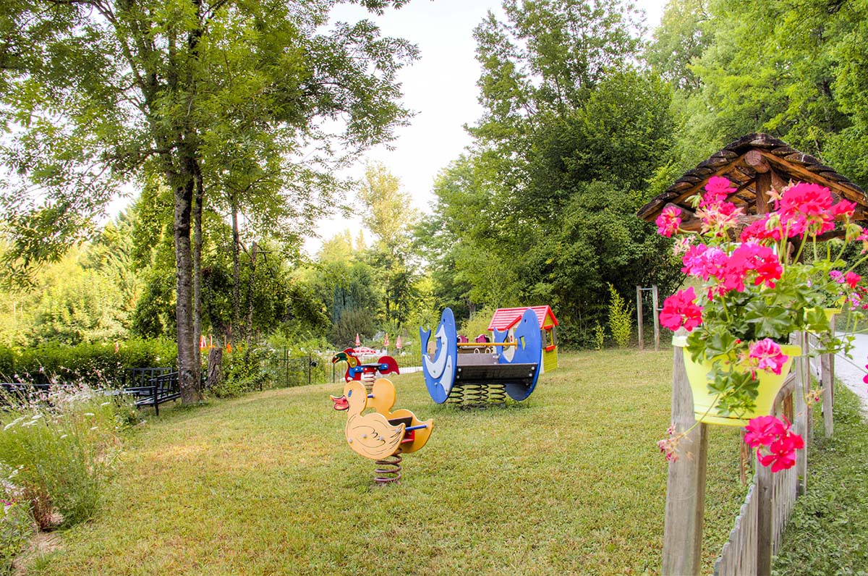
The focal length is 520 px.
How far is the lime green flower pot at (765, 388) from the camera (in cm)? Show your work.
Endpoints: (675, 346), (800, 347)
Physical size: about 36.2 cm
Size in pixels = sqrt((800 - 675)^2 + (347 - 346)^2) = 125 px
Distance from the camera = focal length * physical size / size in pixels = 520 * 36.2 / 125 = 150.6 cm
